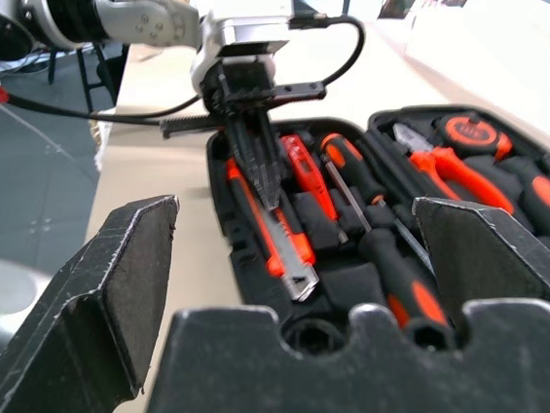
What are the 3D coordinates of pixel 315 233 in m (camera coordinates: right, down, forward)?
(0.027, 0.017, 0.257)

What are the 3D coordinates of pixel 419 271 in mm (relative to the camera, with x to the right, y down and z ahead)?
(88, 39, 237)

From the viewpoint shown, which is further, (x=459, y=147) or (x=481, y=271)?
(x=459, y=147)

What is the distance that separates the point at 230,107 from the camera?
0.260 metres

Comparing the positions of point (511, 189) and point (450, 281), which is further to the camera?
point (511, 189)

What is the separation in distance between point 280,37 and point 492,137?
23.4 cm

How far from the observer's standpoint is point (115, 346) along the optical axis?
0.203 feet

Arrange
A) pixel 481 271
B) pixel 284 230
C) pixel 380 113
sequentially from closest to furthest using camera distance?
pixel 481 271 < pixel 284 230 < pixel 380 113

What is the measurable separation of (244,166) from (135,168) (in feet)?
0.380

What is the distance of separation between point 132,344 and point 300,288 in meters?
0.165

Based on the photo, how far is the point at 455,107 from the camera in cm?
39.6

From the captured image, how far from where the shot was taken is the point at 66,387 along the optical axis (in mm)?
56

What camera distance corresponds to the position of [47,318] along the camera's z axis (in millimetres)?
55

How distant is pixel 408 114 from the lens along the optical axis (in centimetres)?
38.4

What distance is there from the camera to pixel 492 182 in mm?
306

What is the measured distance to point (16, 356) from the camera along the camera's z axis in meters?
0.053

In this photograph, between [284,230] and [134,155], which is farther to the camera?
[134,155]

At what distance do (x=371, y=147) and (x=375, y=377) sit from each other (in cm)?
30.1

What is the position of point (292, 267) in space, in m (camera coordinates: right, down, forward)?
(0.011, 0.036, 0.233)

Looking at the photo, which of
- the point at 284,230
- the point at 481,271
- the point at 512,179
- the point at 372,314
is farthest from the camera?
the point at 512,179

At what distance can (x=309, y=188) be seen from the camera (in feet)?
0.952

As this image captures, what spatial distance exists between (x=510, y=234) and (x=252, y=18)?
0.196m

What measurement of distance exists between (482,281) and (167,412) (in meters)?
0.061
